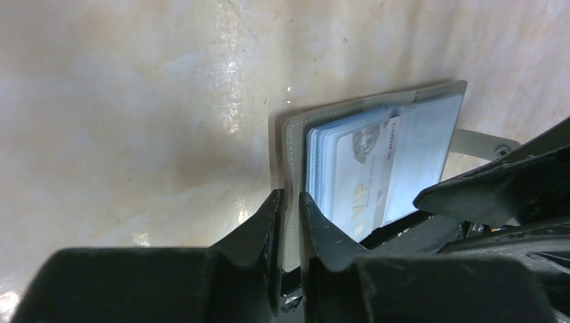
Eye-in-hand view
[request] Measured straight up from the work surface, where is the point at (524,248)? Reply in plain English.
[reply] Its height is 3.8 inches.
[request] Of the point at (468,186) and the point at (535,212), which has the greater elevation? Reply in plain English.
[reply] The point at (535,212) is higher.
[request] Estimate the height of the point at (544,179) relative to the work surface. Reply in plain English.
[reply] It's 3.3 inches up.
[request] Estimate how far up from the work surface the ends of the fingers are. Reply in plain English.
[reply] I'd estimate 0.6 inches.
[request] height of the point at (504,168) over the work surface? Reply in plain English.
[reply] Its height is 2.8 inches.
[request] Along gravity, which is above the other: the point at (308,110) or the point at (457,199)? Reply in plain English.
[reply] The point at (457,199) is higher.
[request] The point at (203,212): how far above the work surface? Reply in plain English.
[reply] Its height is 0.0 inches.
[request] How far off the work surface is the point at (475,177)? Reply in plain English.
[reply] It's 2.5 inches up.
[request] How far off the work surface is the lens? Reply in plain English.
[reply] It's 4.7 inches up.
